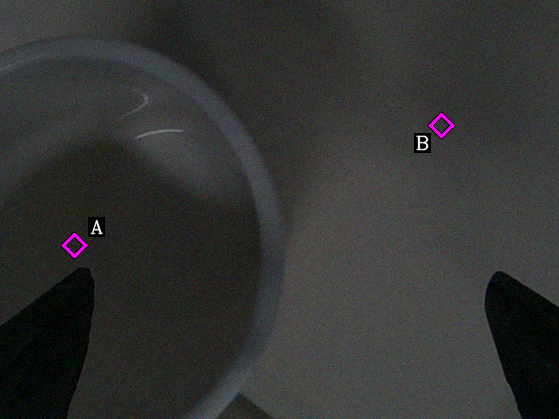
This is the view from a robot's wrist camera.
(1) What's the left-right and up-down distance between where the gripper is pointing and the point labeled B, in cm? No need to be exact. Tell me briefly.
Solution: 6 cm right and 0 cm up, roughly.
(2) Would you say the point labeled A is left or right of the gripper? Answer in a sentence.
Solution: I'm going with left.
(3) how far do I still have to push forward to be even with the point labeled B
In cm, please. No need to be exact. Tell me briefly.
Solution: 8 cm forward.
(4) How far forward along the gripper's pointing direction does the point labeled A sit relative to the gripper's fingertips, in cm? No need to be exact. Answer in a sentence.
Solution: That'd be 6 cm.
